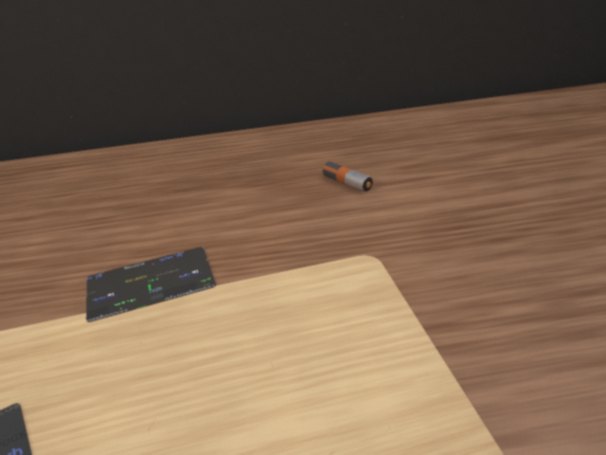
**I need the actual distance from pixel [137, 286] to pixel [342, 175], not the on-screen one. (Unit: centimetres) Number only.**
19.9

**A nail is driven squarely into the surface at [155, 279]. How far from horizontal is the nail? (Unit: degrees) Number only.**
90

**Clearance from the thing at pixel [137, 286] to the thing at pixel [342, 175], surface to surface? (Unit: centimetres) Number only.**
14.0

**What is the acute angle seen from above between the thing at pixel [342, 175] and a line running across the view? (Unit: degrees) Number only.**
48

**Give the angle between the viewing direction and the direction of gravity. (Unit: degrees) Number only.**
58

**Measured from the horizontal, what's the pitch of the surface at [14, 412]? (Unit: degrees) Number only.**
0

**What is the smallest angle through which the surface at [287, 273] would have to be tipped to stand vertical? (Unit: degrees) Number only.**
88

